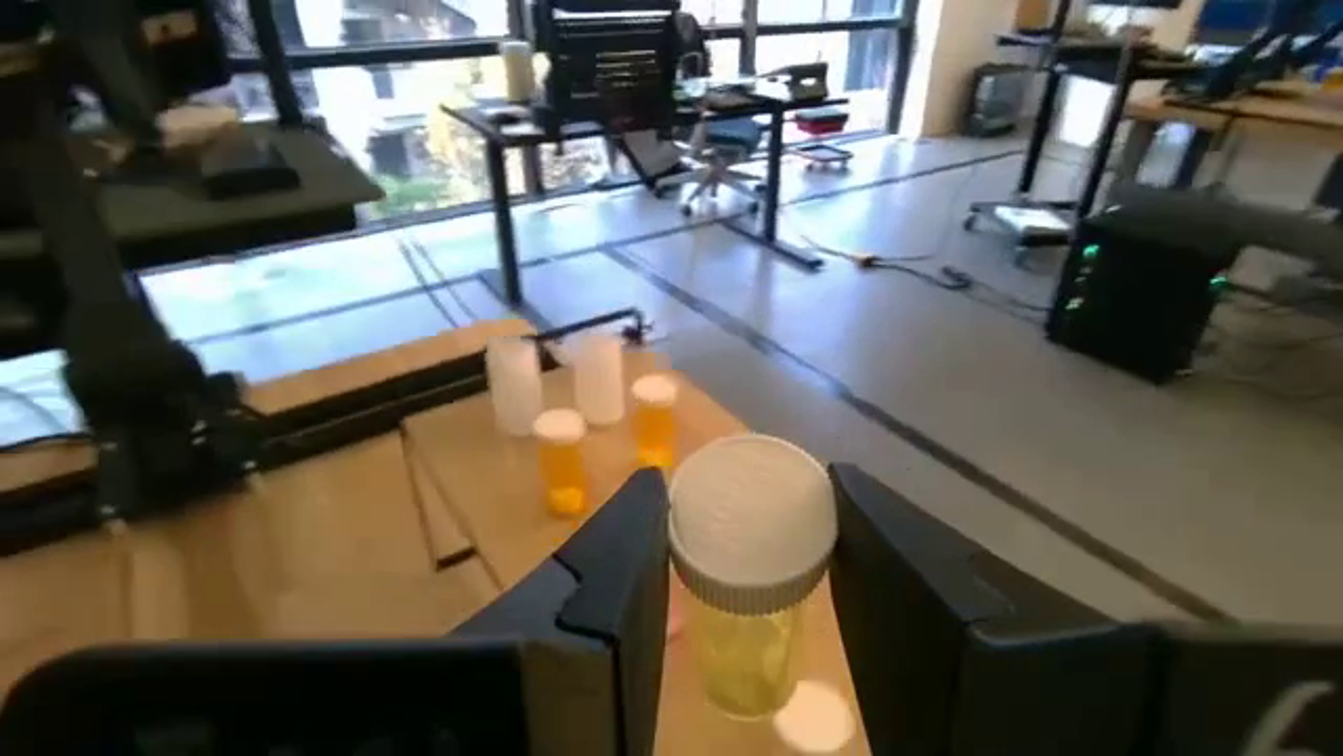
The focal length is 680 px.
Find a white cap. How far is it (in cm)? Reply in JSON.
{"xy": [752, 494], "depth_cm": 9.7}
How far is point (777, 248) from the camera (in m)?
3.39
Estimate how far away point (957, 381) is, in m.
2.41
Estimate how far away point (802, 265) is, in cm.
325.6
